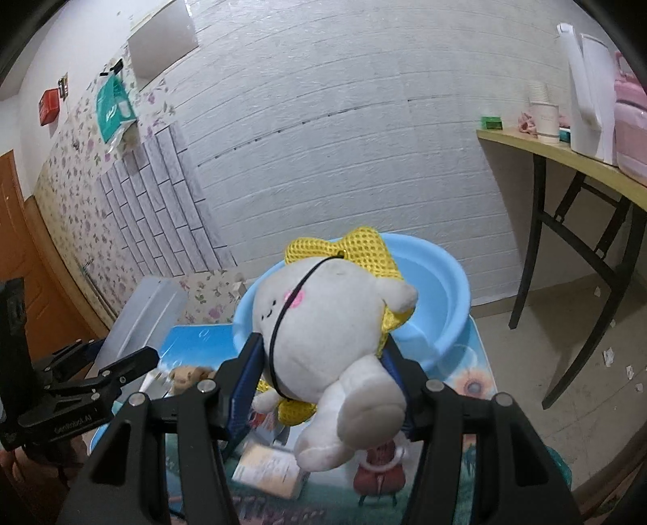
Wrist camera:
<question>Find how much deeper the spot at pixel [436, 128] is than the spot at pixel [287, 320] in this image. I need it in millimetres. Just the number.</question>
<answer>439</answer>
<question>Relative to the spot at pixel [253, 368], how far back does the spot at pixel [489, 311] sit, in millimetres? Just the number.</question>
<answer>752</answer>
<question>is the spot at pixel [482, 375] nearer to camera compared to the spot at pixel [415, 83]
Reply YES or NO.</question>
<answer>YES</answer>
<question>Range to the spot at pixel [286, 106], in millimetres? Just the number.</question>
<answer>566</answer>
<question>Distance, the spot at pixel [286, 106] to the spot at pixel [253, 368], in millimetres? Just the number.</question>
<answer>690</answer>
